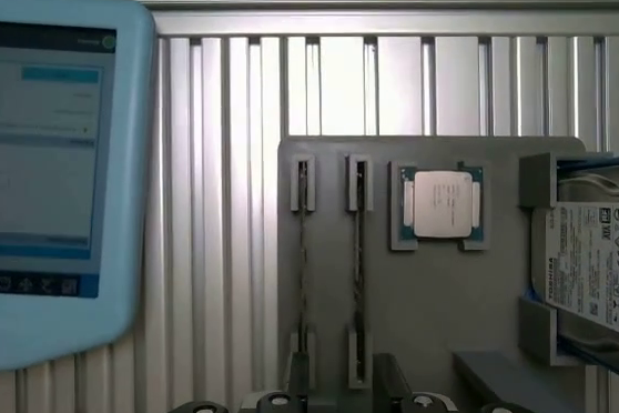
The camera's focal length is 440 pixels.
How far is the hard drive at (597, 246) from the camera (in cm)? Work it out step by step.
Actual size ~ 10.7 cm
Endpoints: (597, 160), (597, 362)
Size in the image = 362 - 160 = 202 px
Distance from the camera = focal length * actual size / size in the image = 440 * 10.7 / 202 = 23.3 cm
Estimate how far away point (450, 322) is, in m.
0.29
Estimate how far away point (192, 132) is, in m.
0.30
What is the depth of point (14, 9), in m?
0.26
